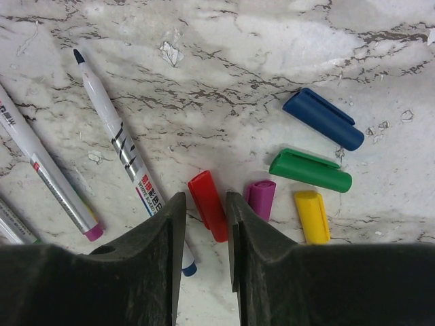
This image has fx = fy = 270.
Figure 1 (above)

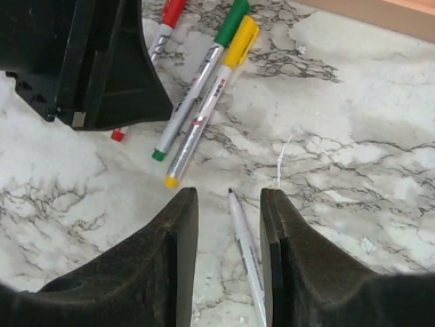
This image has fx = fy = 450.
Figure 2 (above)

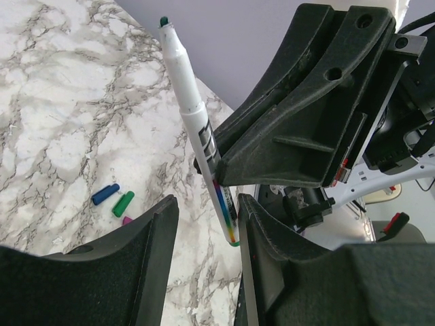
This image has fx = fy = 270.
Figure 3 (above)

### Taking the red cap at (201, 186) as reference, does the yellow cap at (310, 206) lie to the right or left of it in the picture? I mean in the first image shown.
right

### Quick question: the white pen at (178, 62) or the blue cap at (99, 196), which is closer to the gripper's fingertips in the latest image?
white pen

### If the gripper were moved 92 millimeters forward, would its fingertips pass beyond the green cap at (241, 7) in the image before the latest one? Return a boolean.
false

